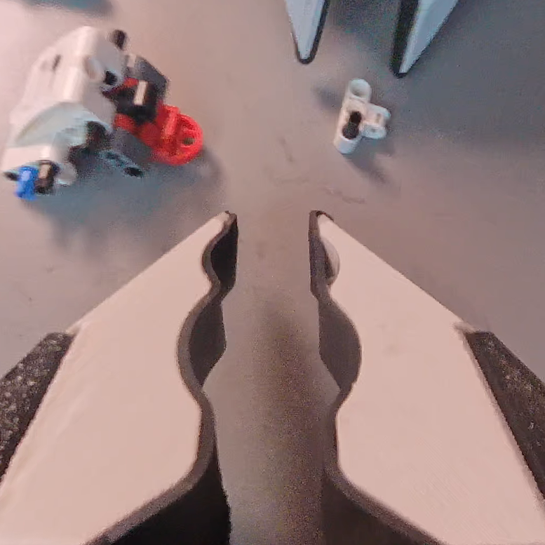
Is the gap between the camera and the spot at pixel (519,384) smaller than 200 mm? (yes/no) Yes.
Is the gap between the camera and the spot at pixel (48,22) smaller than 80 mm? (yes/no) No.
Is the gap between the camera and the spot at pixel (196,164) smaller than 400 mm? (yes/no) Yes.
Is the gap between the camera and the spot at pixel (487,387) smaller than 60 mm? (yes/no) No.
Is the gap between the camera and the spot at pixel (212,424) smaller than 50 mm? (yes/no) No.
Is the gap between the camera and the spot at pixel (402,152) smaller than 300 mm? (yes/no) Yes.
